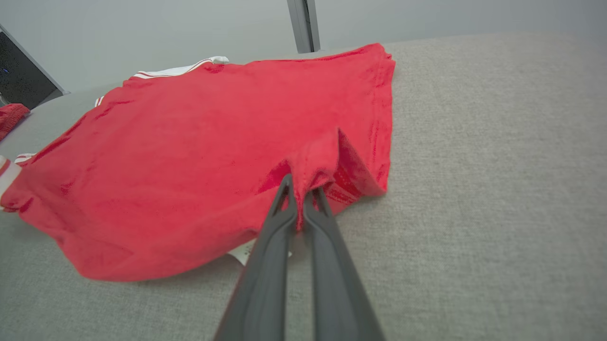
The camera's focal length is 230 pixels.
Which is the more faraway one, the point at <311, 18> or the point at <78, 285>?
Between the point at <311, 18> and the point at <78, 285>, the greater distance from the camera belongs to the point at <311, 18>.
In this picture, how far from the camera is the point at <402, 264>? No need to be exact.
The point at <402, 264> appears at a camera distance of 128 millimeters.
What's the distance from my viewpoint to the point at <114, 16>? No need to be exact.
From where the picture was taken, the point at <114, 16> is about 616 millimeters away.
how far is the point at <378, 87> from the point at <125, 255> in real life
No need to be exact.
Going straight from the point at <125, 255> to the point at <378, 87> covers 251 millimeters.
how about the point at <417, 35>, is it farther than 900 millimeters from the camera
no
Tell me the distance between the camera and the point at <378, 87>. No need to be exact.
From where the picture was taken, the point at <378, 87> is about 226 millimeters away.
